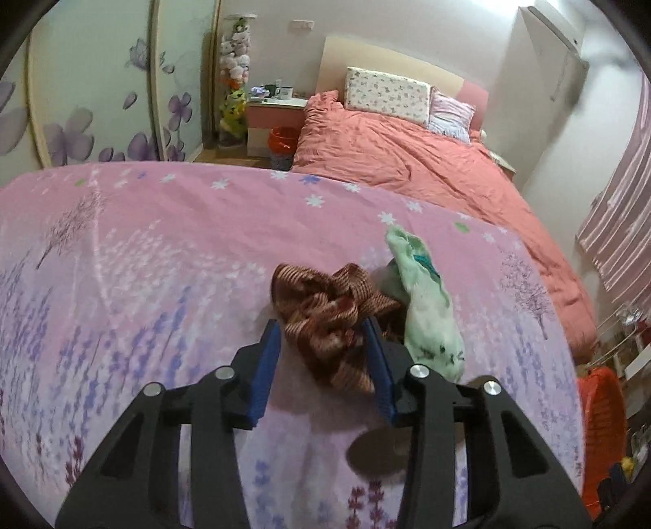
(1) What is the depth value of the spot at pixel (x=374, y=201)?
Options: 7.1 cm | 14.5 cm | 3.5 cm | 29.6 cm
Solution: 29.6 cm
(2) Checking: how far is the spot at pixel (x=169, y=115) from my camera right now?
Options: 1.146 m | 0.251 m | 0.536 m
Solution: 1.146 m
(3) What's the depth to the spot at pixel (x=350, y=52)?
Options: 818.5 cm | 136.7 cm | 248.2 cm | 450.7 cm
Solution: 136.7 cm
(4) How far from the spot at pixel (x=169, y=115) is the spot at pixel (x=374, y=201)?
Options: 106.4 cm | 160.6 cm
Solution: 160.6 cm
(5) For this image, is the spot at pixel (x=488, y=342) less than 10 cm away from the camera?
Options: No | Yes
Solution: No
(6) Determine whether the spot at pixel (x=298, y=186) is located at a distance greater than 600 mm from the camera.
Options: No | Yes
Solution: No
